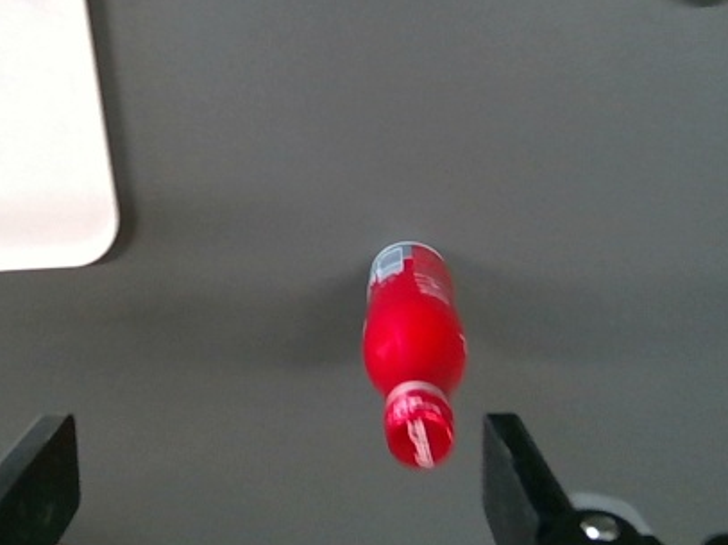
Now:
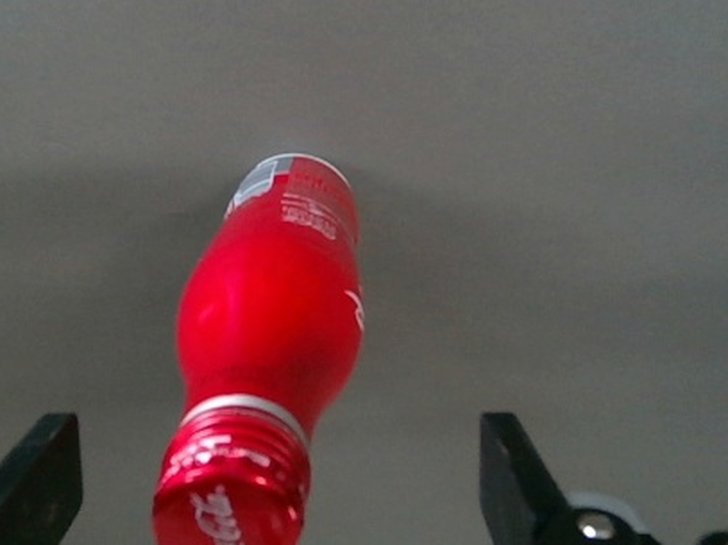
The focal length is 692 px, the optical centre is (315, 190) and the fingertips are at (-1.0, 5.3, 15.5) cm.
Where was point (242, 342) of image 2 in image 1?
[411, 359]
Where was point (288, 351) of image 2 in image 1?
[435, 362]
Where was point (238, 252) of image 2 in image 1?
[394, 312]
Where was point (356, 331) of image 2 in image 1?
[464, 355]
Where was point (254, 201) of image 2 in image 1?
[395, 277]
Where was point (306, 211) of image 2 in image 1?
[430, 286]
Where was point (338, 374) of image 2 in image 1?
[456, 379]
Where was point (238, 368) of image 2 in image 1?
[413, 370]
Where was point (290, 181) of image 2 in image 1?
[414, 264]
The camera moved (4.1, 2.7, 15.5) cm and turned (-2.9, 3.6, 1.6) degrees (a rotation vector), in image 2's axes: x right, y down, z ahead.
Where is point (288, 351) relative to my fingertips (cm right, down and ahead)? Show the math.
Same point in image 1: (435, 362)
Lens distortion: small
With the camera's turn undone = (435, 362) rotated by (2.9, -3.6, -1.6) degrees = (394, 321)
Shift in x = 394 - 288 = 106 px
Pixels from centre = 394 - 315 = 79 px
Depth = (focal length · move right - pixels from centre · move ahead) / shift = (692 · 4.1 - 79 · 15.5) / 106 = (2837.2 - 1224.5) / 106 = 1612.7 / 106 = 15.2 cm
Right of the camera = (x - centre x) · depth / focal length = (288 - 315) · 15.2 / 692 = -0.6 cm
Down from the camera = (y - centre y) · depth / focal length = (351 - 190) · 15.2 / 692 = 3.5 cm
Offset = (right, down, depth) - fingertips = (-0.6, 3.5, 15.2) - (-1.0, 5.3, 15.5) = (0.4, -1.8, -0.3) cm
If I closed now, would that point be between the fingertips? maybe
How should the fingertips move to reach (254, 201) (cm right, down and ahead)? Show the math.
Same point in image 1: (395, 277)
Lens distortion: small
With the camera's turn undone = (395, 277) rotated by (2.9, -3.6, -1.6) degrees = (353, 240)
Shift in x = 353 - 254 = 99 px
Pixels from centre = 353 - 315 = 38 px
Depth = (focal length · move right - pixels from centre · move ahead) / shift = (692 · 4.1 - 38 · 15.5) / 99 = (2837.2 - 589) / 99 = 2248.2 / 99 = 22.7 cm
Right of the camera = (x - centre x) · depth / focal length = (254 - 315) · 22.7 / 692 = -2.0 cm
Down from the camera = (y - centre y) · depth / focal length = (201 - 190) · 22.7 / 692 = 0.4 cm
Offset = (right, down, depth) - fingertips = (-2.0, 0.4, 22.7) - (-1.0, 5.3, 15.5) = (-1.0, -4.9, 7.2) cm
If I closed now, would that point be between the fingertips? no
